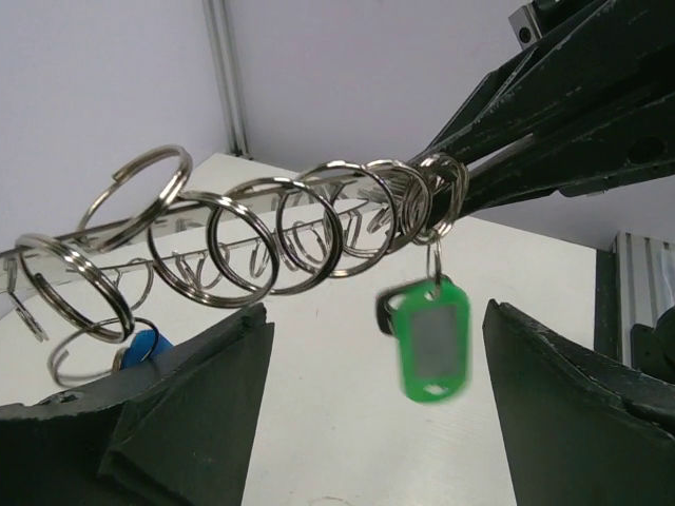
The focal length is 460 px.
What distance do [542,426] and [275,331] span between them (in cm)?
50.2

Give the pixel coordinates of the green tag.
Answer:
(431, 343)

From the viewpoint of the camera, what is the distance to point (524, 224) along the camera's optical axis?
0.80 metres

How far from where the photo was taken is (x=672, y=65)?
110 mm

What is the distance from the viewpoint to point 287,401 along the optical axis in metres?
0.50

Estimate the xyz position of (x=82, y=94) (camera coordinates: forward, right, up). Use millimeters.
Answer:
(606, -315, 198)

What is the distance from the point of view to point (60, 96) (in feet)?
1.91

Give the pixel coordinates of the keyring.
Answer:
(181, 216)

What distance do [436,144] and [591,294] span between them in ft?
1.95

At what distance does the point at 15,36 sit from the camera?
515 mm

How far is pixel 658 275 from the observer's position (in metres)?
0.67

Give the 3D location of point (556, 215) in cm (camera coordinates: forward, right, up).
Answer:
(76.8, 38.5, 6.6)

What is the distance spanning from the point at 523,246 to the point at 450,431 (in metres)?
0.35

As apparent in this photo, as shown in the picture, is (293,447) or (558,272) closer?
(293,447)

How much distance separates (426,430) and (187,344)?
42.4 centimetres

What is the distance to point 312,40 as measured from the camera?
705 millimetres

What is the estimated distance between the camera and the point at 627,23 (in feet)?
0.36

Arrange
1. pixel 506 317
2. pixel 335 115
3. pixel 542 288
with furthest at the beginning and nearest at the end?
pixel 335 115 > pixel 542 288 > pixel 506 317

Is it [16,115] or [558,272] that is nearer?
[16,115]
